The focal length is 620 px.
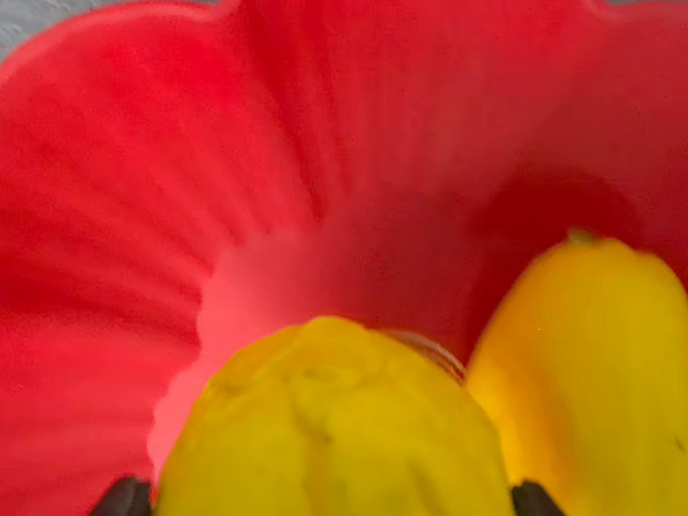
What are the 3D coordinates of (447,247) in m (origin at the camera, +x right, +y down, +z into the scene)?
(0.029, -0.004, 0.179)

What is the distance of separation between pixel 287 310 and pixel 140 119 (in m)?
0.065

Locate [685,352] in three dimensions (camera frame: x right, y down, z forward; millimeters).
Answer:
(75, 18, 142)

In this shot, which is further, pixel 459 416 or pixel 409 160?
pixel 409 160

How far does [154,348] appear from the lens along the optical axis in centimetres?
17.5

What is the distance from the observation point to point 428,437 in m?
0.088

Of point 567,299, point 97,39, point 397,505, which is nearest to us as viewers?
point 397,505

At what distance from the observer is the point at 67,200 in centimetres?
14.6

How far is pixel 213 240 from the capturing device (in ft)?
0.572

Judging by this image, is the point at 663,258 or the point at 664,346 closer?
the point at 664,346

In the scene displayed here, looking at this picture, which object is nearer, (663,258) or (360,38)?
(360,38)

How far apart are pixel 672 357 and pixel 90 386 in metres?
0.141

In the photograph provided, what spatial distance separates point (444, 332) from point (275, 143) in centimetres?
6.9

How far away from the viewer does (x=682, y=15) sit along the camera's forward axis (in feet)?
0.433

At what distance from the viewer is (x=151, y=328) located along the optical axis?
173mm

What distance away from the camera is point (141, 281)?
0.167 metres

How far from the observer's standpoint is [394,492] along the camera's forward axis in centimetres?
8.4

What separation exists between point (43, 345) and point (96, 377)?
0.018 m

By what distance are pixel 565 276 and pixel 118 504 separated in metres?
0.109

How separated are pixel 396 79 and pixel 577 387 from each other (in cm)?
7.9

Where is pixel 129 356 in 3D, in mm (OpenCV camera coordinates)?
(-58, 23, 172)

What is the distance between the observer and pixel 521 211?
0.579 feet

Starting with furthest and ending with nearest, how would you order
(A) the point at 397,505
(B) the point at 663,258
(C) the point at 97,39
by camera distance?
(B) the point at 663,258
(C) the point at 97,39
(A) the point at 397,505
